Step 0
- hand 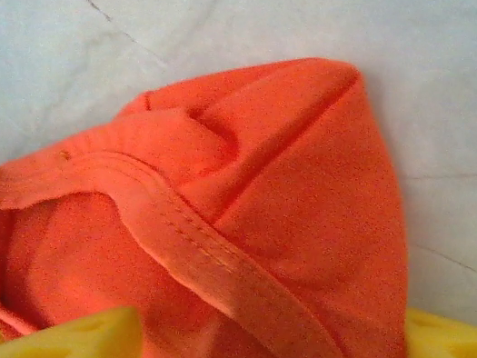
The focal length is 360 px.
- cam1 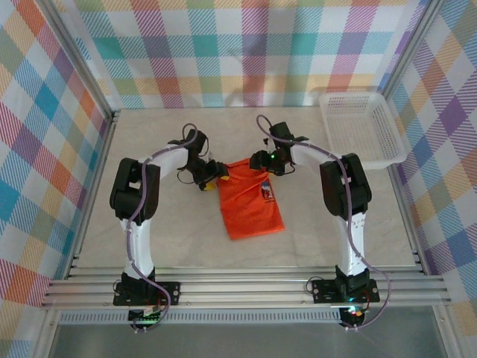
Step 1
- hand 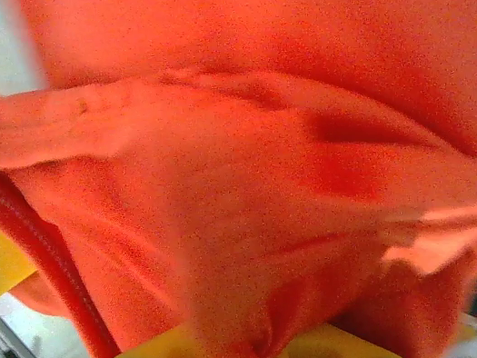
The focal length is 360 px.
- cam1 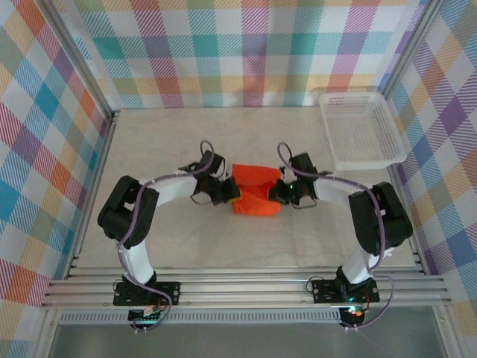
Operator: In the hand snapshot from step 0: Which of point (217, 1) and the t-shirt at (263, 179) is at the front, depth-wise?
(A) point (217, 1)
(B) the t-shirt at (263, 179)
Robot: B
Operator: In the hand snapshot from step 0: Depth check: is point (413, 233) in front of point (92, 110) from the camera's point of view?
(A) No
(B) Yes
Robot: B
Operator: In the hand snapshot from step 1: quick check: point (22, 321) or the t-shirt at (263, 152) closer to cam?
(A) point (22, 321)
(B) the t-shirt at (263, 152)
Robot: B
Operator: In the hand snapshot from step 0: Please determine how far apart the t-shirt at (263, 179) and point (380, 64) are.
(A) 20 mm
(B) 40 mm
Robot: B
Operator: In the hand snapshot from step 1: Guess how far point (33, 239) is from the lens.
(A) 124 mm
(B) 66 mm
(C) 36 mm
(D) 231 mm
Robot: A
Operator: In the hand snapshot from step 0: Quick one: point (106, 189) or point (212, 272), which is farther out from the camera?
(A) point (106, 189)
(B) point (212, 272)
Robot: A
